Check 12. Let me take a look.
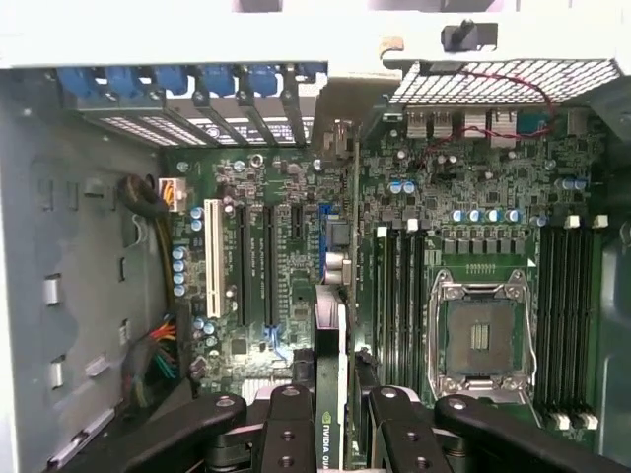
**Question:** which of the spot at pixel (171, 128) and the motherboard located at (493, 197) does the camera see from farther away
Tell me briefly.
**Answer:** Looks like the motherboard located at (493, 197).

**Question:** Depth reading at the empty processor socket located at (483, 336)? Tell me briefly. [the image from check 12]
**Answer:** Roughly 11.5 inches from the viewpoint.

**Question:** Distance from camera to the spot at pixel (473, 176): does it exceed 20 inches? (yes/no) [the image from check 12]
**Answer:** no

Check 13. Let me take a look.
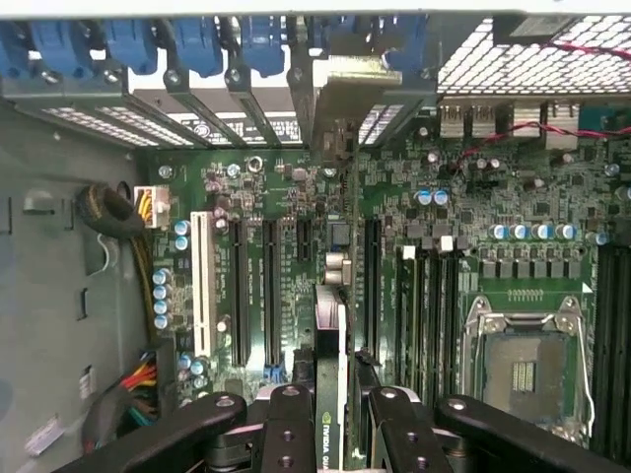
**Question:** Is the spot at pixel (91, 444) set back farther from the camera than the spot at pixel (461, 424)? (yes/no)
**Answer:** yes

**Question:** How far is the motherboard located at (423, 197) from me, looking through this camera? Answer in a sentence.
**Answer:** I'd say 8.9 inches.

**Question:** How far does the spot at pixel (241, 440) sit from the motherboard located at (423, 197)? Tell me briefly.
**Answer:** 6.8 inches

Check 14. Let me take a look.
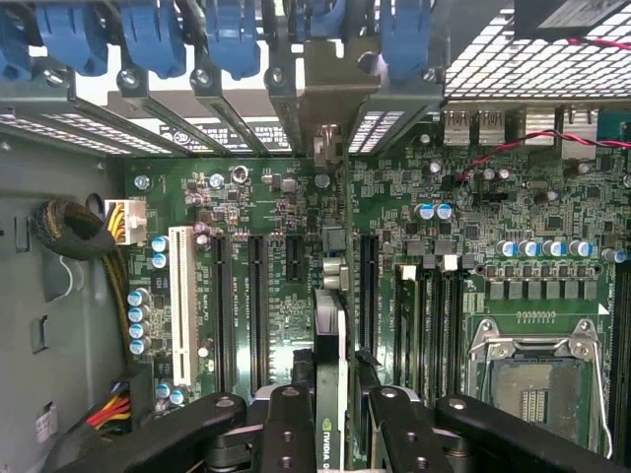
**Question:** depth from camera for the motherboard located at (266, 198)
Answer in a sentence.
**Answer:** I'd estimate 8.5 inches.

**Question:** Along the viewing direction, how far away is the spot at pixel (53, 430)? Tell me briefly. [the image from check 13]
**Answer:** Approximately 6.4 inches.

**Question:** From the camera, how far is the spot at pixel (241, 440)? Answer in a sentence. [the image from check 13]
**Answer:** It's 3.6 inches away.

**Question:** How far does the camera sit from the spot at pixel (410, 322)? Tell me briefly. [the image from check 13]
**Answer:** Looks like 9.5 inches.

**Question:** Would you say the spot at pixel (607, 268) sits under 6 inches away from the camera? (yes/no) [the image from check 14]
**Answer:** no

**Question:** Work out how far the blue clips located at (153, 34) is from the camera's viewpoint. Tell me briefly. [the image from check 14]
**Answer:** Somewhere near 3.5 inches.

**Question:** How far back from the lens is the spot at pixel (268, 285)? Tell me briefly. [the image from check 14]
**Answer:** 8.6 inches from the camera.

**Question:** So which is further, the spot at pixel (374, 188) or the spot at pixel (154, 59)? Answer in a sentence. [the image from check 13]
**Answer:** It would be the spot at pixel (374, 188).

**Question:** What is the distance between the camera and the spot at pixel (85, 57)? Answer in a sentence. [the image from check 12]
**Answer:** The depth is 5.3 inches.

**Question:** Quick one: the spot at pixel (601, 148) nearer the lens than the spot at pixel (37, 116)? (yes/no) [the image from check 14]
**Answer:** no

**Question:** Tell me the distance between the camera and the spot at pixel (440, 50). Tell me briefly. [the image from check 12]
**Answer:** Roughly 5.3 inches from the viewpoint.

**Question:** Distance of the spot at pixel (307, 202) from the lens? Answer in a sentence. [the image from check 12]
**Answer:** I'd estimate 11.4 inches.

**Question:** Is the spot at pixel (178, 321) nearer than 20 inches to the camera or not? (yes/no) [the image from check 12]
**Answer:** yes

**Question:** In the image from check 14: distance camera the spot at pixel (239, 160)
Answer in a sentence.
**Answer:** I'd estimate 8.5 inches.

